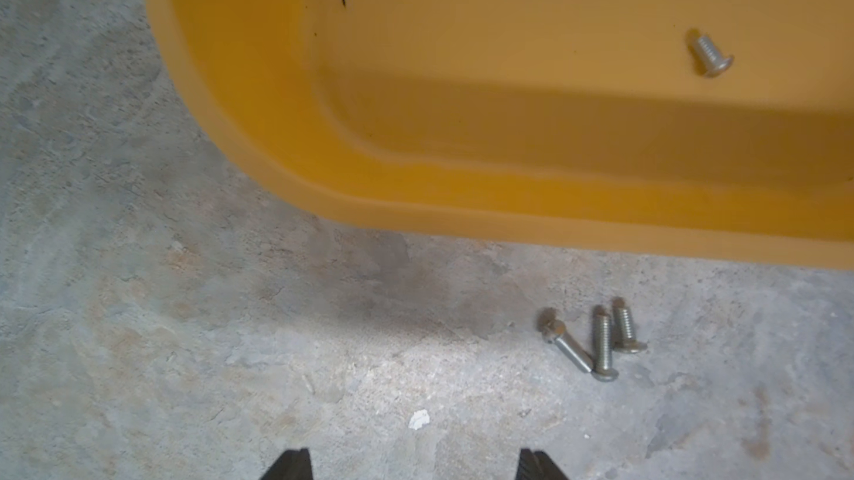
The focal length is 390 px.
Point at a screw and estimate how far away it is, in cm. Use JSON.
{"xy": [554, 332], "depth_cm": 14.5}
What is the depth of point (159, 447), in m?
0.160
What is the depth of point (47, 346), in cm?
15.5
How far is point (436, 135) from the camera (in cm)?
13.8
